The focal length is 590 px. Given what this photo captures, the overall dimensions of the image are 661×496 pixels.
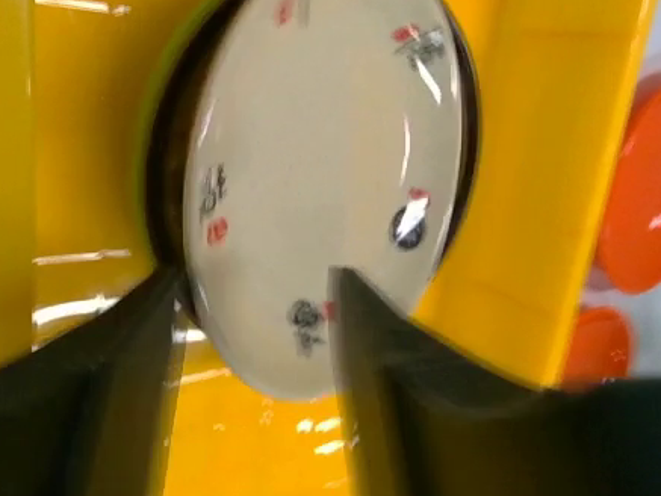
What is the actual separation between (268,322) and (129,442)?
0.347 feet

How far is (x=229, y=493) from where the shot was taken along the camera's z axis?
267 millimetres

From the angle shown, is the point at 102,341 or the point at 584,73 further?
the point at 584,73

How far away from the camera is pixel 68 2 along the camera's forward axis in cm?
15.9

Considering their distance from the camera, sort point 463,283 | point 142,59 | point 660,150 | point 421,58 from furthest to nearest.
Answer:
point 660,150 > point 463,283 > point 421,58 > point 142,59

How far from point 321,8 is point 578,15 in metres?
0.135

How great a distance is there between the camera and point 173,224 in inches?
6.46

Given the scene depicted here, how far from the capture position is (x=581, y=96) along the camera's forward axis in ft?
0.851

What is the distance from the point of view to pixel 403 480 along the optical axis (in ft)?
0.210

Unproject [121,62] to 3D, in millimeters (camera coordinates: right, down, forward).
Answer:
(-65, -57, 175)

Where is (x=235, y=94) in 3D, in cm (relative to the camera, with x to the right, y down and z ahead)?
(-2.7, -4.4, 16.6)

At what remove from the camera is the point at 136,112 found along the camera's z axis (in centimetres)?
18.3

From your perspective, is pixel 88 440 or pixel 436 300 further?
pixel 436 300

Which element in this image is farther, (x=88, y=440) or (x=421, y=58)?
(x=421, y=58)

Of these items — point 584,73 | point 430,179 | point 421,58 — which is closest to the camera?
point 421,58

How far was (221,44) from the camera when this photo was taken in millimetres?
156

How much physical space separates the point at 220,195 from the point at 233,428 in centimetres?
12.5

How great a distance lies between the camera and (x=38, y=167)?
6.63 inches

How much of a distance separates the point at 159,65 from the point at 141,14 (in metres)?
0.016

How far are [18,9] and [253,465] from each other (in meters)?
0.217

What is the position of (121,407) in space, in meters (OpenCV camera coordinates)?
(-0.031, 0.023, 0.086)

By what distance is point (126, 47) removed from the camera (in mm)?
174

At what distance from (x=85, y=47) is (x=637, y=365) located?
492mm
